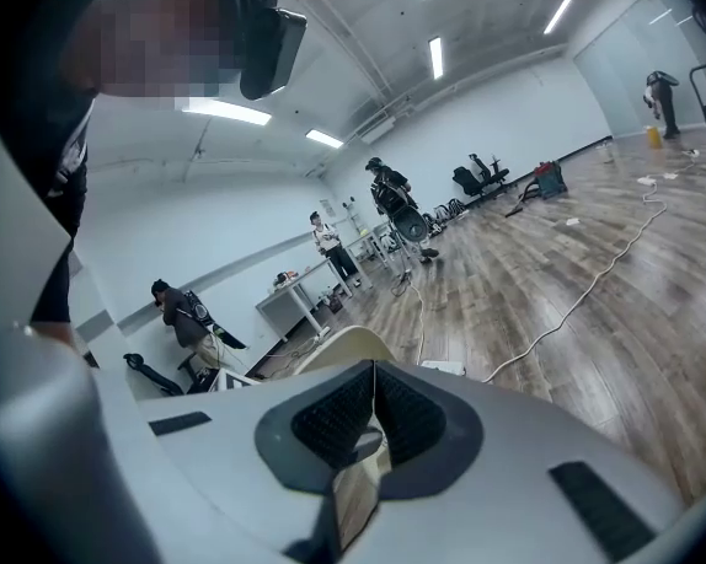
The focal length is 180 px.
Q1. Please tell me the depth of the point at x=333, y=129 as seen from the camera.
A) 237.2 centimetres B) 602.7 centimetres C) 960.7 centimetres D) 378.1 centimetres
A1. D) 378.1 centimetres

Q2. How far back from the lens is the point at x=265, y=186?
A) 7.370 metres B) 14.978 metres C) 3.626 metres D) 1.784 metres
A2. C) 3.626 metres

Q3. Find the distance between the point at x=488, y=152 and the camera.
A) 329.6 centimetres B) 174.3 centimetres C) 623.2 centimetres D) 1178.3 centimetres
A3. A) 329.6 centimetres

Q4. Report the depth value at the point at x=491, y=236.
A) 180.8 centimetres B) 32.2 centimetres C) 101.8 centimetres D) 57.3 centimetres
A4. A) 180.8 centimetres

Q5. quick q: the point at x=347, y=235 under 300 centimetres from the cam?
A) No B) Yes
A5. A) No

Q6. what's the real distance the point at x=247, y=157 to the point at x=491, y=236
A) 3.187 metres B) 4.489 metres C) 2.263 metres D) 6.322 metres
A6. B) 4.489 metres

